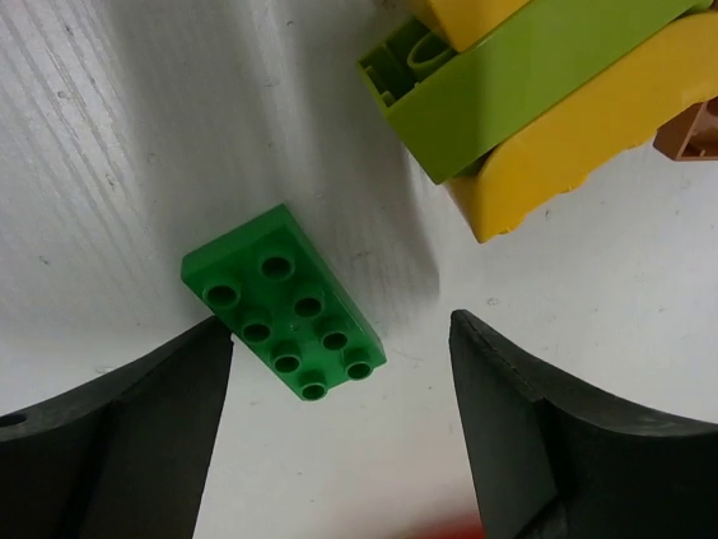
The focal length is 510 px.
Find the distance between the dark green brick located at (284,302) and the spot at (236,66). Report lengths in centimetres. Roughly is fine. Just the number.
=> 6
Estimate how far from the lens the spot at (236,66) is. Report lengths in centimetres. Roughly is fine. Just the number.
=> 11
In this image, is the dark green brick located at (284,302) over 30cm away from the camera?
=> No
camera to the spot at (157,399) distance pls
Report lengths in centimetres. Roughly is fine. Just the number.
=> 9
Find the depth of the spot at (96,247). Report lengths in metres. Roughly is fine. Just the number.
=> 0.13
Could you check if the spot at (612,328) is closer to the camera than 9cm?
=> No
